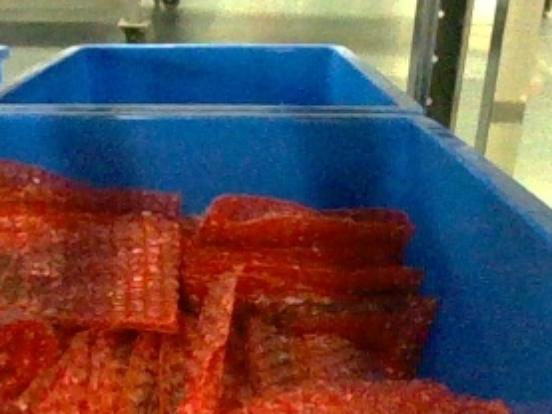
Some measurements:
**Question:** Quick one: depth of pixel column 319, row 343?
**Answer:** Somewhere near 46.7 centimetres.

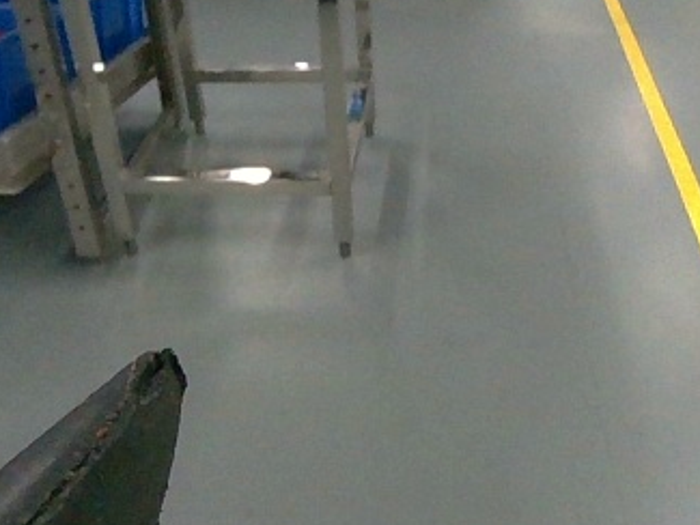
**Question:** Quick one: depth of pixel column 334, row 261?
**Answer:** Somewhere near 186.7 centimetres.

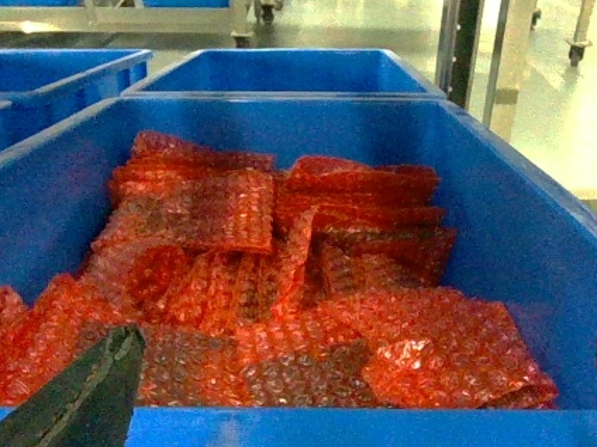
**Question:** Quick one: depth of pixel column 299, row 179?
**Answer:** Somewhere near 49.6 centimetres.

